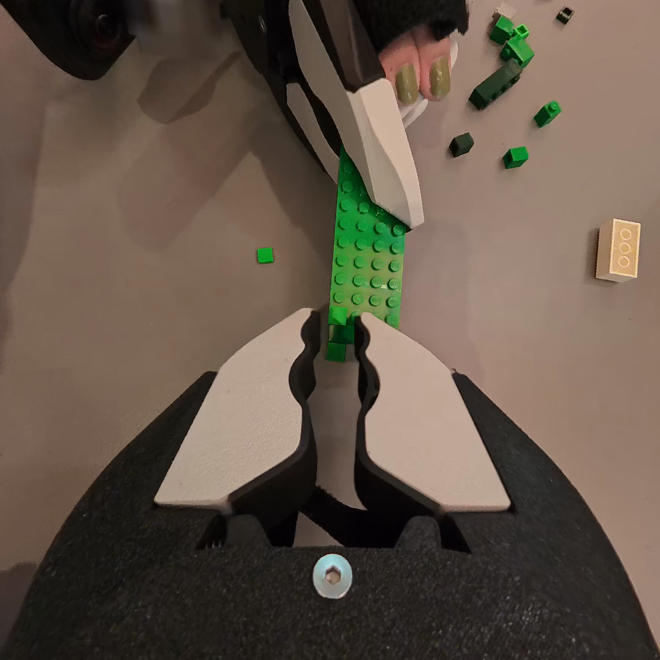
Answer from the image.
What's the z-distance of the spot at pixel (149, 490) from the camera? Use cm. about 6.4 cm
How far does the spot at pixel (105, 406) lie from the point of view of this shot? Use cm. about 18.0 cm
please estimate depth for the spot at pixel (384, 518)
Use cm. about 7.2 cm
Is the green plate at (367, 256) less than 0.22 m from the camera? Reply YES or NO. YES
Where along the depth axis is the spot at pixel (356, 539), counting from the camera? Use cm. about 17.5 cm
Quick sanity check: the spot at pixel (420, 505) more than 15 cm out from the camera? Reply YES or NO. NO
